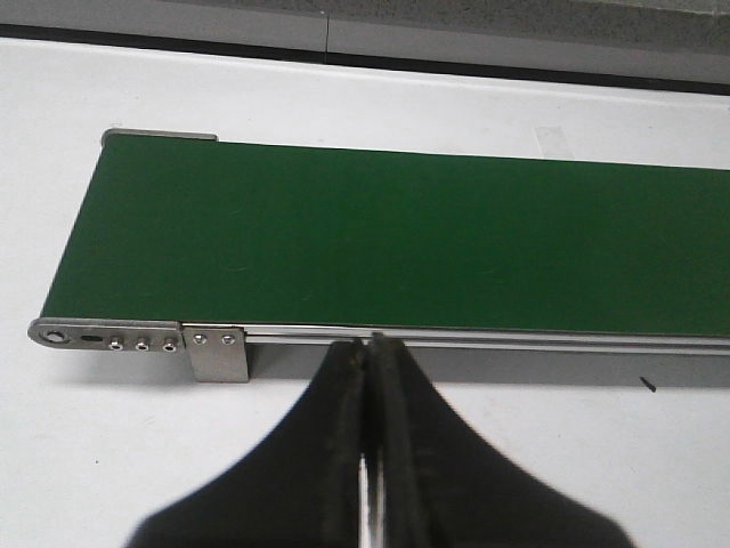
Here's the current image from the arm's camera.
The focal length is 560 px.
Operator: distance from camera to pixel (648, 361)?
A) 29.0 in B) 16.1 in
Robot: B)
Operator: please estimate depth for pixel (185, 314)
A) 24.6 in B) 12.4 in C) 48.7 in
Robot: B)
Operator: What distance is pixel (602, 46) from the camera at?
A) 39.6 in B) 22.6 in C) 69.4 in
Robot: B)
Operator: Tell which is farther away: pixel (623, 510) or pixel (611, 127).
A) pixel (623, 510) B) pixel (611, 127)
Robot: B)
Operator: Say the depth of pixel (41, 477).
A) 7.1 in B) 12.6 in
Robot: B)
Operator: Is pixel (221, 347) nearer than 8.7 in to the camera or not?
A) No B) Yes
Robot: A)
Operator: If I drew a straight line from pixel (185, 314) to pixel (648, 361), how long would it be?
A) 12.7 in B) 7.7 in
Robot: A)
